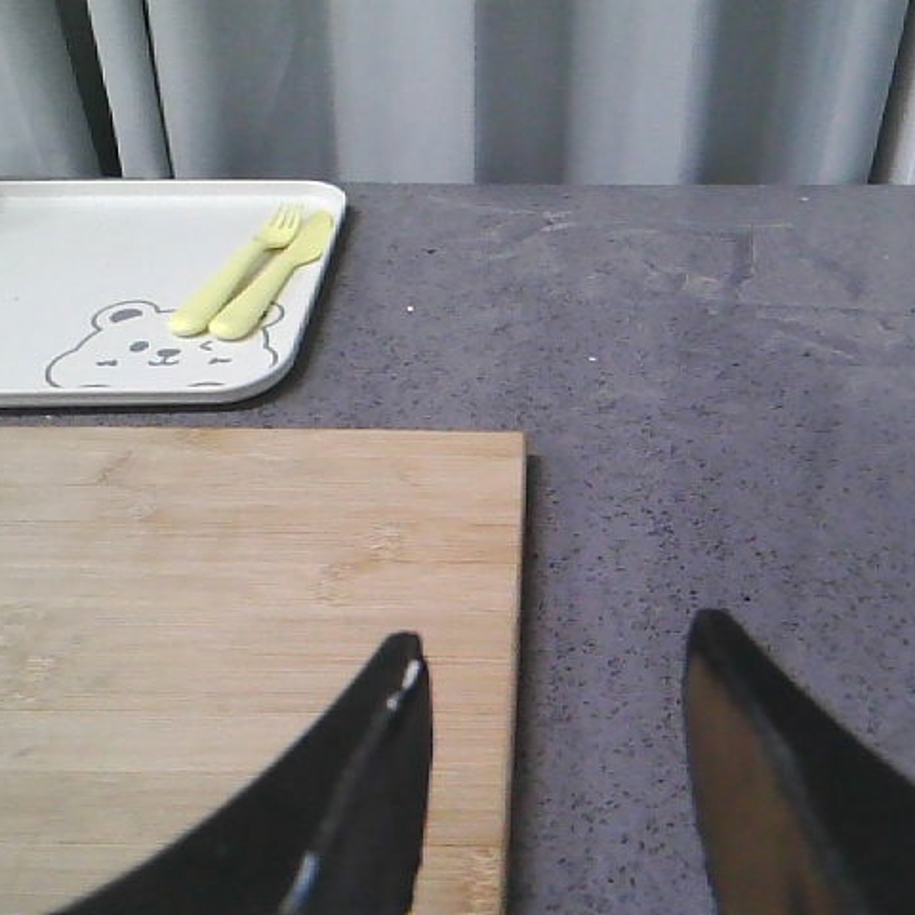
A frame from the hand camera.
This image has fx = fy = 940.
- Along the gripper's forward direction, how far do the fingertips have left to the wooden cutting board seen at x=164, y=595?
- Roughly 20.2 centimetres.
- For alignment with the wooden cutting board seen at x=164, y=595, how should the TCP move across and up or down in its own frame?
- 14.3 centimetres to the left, 10.4 centimetres down.
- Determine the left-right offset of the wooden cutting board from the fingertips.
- 14.3 centimetres to the left.
